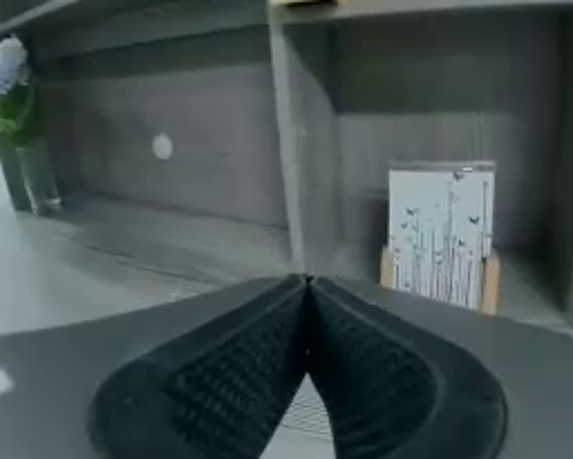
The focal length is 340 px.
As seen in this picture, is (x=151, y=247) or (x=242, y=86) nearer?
(x=242, y=86)

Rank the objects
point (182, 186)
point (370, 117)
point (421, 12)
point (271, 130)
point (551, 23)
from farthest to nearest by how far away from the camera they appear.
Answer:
point (182, 186) > point (271, 130) > point (370, 117) > point (551, 23) > point (421, 12)

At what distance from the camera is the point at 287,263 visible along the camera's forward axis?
41.9cm

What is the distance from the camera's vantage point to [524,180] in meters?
0.32

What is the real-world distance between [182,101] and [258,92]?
0.440ft

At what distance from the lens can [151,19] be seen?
0.40 m

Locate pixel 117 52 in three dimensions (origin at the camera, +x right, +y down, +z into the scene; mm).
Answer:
(-288, -271, 475)

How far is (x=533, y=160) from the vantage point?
0.31 metres

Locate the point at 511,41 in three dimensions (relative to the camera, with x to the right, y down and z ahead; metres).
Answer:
(0.229, -0.173, 0.259)

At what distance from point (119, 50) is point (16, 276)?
1.220 ft

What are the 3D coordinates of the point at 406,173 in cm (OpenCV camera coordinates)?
(10.5, -4.5, 28.5)

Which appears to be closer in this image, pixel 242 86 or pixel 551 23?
pixel 551 23

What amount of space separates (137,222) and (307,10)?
0.45 meters

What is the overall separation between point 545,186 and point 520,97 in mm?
105

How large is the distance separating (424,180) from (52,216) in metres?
0.62

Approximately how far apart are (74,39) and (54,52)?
0.279ft

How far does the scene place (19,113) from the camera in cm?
43.2

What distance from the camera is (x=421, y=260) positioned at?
29.9 cm

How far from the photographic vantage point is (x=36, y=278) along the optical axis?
41.5 centimetres

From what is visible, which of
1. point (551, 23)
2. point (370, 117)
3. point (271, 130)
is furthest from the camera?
point (271, 130)

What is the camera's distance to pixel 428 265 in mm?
298

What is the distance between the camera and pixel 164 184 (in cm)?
56.3

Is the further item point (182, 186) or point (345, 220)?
point (182, 186)
